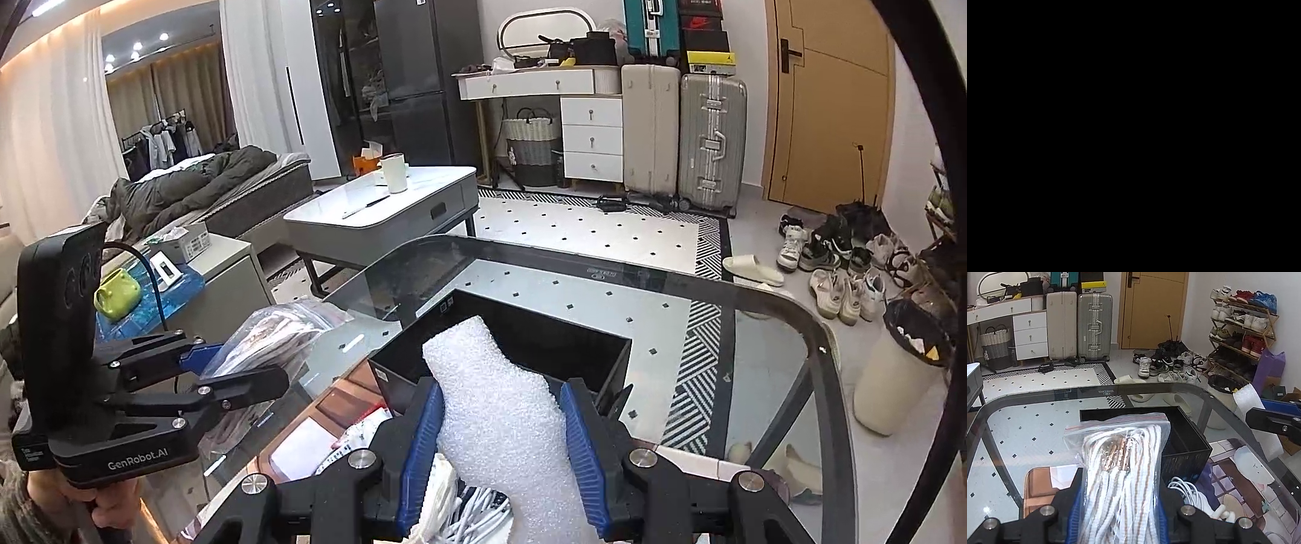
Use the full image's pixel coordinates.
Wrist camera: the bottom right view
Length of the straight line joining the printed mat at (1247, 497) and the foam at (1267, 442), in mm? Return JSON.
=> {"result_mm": 157}
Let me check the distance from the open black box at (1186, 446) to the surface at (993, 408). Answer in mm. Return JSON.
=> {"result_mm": 479}
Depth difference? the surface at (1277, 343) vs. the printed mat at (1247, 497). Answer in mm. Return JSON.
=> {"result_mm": 1023}
